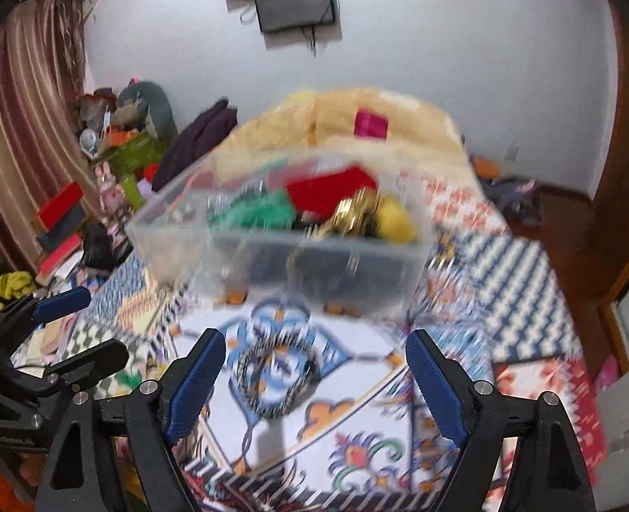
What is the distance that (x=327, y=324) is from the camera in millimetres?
202

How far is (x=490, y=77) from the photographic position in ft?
3.133

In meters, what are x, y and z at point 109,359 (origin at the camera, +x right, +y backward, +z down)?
(-0.107, -0.099, 0.053)

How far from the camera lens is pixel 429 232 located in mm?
163

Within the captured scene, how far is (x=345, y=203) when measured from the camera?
183mm

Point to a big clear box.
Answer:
(278, 248)

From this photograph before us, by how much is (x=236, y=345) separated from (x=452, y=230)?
0.837ft

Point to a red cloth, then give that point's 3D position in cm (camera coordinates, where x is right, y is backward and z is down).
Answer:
[331,186], at (1.4, -21.2, -5.7)

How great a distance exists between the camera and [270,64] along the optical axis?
1.182m

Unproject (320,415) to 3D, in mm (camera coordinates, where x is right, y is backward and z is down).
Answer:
(4, -148, 102)

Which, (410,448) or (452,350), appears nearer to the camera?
(410,448)

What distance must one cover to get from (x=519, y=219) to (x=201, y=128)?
150.8 cm

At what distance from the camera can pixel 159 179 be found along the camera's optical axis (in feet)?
2.488

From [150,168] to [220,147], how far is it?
56.4 cm

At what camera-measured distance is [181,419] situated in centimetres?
6.1

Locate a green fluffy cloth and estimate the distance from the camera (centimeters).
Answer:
[254, 213], 20.7 centimeters

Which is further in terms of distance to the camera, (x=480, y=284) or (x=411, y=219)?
(x=480, y=284)

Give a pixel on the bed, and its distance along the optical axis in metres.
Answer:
(513,255), 0.239 metres

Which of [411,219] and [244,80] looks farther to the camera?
[244,80]

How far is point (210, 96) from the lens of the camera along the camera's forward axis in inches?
53.05

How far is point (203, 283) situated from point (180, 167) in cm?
67.3
